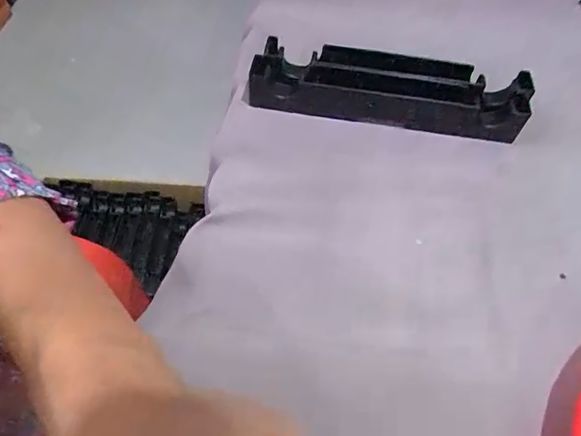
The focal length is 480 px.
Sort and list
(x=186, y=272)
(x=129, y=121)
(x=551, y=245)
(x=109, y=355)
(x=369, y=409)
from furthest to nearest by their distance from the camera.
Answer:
(x=129, y=121) > (x=551, y=245) > (x=186, y=272) > (x=369, y=409) > (x=109, y=355)

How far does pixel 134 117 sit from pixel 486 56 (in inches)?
37.01

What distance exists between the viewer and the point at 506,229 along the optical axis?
12.40 inches

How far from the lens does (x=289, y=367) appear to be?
0.25m

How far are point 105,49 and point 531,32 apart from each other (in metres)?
0.97

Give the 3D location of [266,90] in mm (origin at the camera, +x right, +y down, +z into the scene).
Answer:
(-18, -95, 359)

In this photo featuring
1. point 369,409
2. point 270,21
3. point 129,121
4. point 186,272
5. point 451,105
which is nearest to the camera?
point 369,409

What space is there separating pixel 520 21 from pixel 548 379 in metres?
0.47

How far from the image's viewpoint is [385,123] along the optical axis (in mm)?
355

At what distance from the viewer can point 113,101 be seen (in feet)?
4.24

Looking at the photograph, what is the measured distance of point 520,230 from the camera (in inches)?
12.38

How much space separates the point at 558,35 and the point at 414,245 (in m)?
0.46

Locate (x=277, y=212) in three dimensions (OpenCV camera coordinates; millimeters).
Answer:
(-8, -4, 300)

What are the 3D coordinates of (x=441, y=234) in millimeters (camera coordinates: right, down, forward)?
(96, 10, 306)

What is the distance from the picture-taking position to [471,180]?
1.098ft

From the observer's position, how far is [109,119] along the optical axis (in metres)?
1.38

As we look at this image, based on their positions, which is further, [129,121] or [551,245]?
[129,121]

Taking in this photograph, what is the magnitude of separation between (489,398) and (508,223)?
0.402 feet

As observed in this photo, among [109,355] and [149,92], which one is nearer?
[109,355]

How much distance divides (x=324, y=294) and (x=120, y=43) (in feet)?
3.69

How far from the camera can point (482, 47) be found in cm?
59.5

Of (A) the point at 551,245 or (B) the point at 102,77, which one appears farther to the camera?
(B) the point at 102,77

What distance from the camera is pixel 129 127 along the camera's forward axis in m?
1.35
